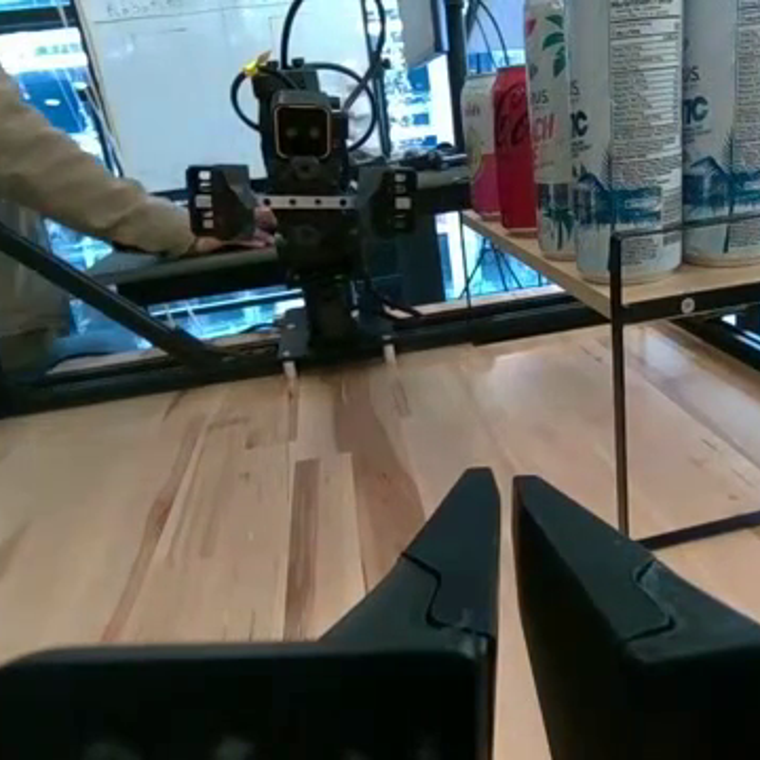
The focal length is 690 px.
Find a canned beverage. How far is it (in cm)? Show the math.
Position in the image: (476, 96)
Opposite edges: (478, 74), (483, 216)
Apparent span = √((483 − 478)² + (216 − 74)²) = 142 px
Actual span ≈ 11.9 cm
Depth = focal length × actual span ÷ apparent span = 690 × 11.9 ÷ 142 = 57.8 cm
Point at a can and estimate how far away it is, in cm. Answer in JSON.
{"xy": [547, 39], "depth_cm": 39.1}
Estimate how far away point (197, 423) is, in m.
0.64
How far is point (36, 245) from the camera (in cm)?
66.0
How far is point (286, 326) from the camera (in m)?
0.79
